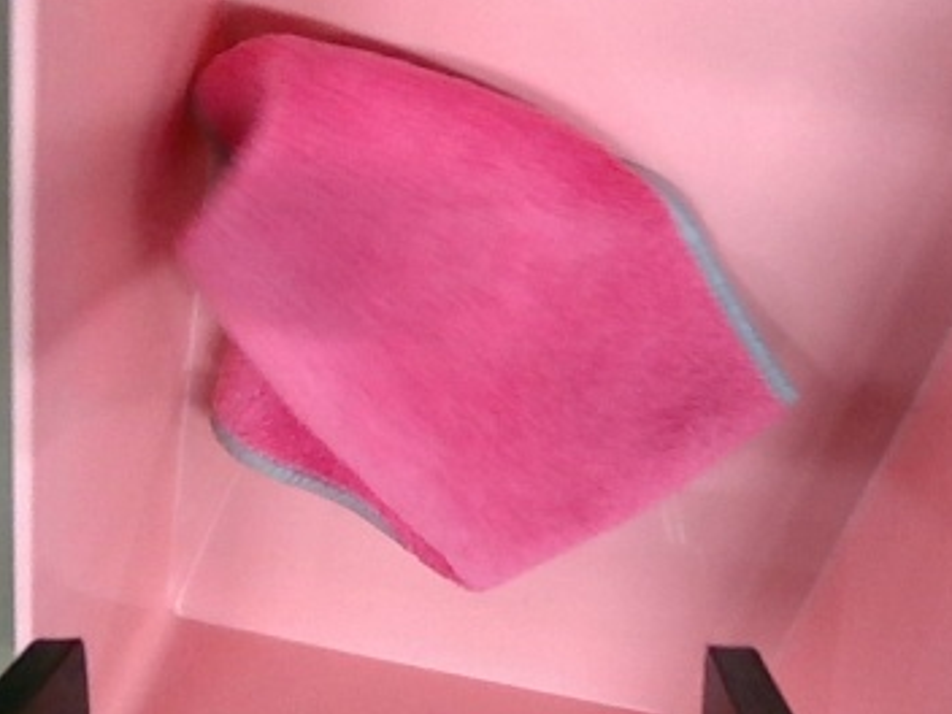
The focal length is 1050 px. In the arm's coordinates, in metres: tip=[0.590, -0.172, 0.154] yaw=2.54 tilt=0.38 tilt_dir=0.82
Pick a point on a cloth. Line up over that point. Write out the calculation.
Cloth: at (469, 325)
Where the gripper would land: (455, 288)
Gap right in the picture ≈ 0.003 m
Gap up in the picture ≈ -0.011 m
Picture right, in the arm's axes = (cos(yaw), sin(yaw)) = (cos(2.54), sin(2.54)) = (-0.824, 0.566)
Picture up, in the arm's axes = (-sin(yaw), cos(yaw)) = (-0.566, -0.824)
Move = gap right · picture right + gap up · picture up = 0.003 · (-0.824, 0.566) + (-0.011) · (-0.566, -0.824) = (0.004, 0.011) m
Goal = tip + move = (0.590, -0.172) + (0.004, 0.011) = (0.594, -0.161) m
Length of the move = √(0.004² + 0.011²) = 0.012 m
Lined up already (within 0.02 m)? 0.012 < 0.02, so yes
